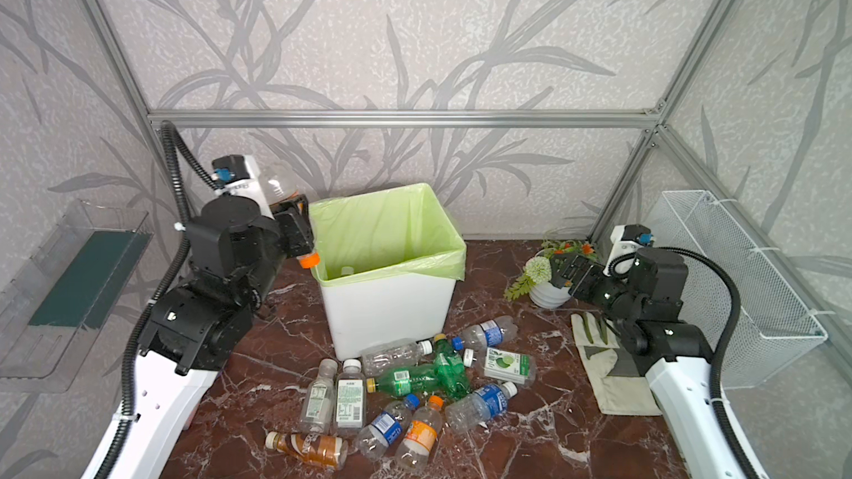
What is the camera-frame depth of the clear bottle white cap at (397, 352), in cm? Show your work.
True span ≈ 17.4 cm
Edges: (361, 363), (433, 342)
Span in pixels = sqrt((433 - 361)^2 + (363 - 342)^2) = 75 px
Focal length ≈ 410 px
Distance = focal length * true span / span in pixels = 410 * 17.4 / 75 = 95.1 cm
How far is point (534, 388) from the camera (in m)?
0.934
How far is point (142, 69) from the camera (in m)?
0.892
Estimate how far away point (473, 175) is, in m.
1.131
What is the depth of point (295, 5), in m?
0.813
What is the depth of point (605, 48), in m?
0.880
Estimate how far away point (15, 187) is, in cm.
64.5
